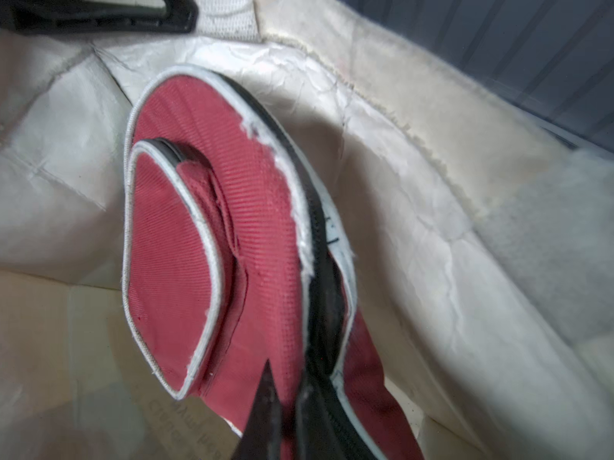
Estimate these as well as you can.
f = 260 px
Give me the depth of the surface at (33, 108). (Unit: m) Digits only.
0.124

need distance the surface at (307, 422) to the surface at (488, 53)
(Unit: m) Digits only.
0.566

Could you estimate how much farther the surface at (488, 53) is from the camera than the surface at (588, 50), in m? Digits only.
0.067

